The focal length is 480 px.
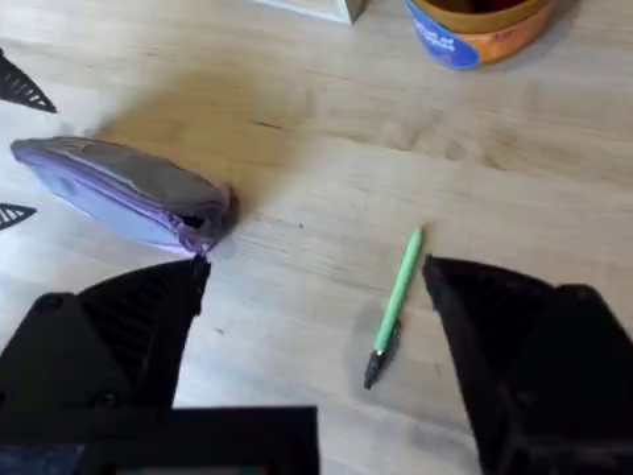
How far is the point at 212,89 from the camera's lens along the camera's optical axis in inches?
20.49

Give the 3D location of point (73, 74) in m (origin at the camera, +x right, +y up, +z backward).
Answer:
(-0.291, 0.195, -0.571)

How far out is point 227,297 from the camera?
47.3 cm

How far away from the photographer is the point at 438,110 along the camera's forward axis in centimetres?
45.8

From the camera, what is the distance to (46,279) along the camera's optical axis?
0.53 metres

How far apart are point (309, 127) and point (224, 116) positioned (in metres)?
0.10

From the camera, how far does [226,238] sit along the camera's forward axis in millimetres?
485

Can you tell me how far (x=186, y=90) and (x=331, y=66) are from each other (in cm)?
16.3

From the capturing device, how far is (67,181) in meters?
0.45

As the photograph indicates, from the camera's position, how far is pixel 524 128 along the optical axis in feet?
1.43

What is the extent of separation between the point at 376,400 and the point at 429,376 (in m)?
0.05

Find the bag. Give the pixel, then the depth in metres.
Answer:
(121, 191), 0.412 metres

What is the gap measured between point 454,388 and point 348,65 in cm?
32.3

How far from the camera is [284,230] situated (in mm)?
471

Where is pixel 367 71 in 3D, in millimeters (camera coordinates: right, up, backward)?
(51, 166, -482)

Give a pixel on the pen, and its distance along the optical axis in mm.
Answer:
(396, 304), 426 mm

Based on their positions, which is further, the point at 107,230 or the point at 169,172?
the point at 107,230

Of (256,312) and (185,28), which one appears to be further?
(185,28)

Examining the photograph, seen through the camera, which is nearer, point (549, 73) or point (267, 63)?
point (549, 73)
